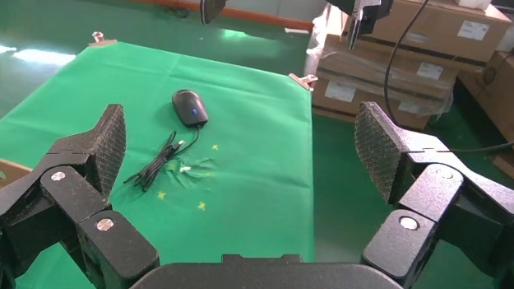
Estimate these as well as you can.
> Would you mind estimating how wide the mouse is?
5.7 cm
> camera to the mouse distance pls
69.5 cm
